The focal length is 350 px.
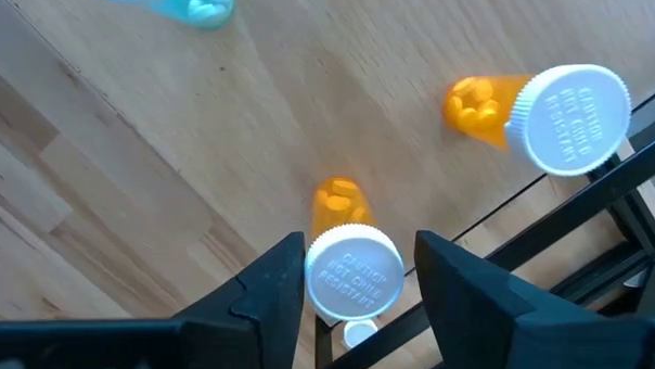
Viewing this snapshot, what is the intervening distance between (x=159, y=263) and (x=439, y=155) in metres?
0.28

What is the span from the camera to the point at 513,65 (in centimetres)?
13.8

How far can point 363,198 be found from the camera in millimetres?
149

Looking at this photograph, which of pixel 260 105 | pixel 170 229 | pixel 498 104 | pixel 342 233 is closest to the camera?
pixel 342 233

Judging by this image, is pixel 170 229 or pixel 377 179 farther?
pixel 170 229

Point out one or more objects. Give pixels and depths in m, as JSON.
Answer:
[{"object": "teal bottle", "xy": [201, 5], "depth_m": 0.118}, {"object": "white cap", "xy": [349, 262], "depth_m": 0.089}]

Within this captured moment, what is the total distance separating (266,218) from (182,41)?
7.6 centimetres

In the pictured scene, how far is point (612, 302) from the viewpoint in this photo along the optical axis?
1.117ft

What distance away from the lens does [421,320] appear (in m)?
0.13

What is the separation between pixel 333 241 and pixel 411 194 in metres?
0.07

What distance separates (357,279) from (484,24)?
109mm

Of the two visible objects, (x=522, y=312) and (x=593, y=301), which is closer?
(x=522, y=312)

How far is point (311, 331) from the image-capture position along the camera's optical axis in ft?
1.14

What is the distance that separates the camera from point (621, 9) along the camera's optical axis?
132mm

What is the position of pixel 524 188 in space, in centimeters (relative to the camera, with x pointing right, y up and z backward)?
(8.7, -0.2, -15.4)

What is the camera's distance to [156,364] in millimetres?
36

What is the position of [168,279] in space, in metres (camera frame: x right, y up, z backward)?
(-0.146, -0.087, -0.325)

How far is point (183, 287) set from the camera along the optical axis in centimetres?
32.7
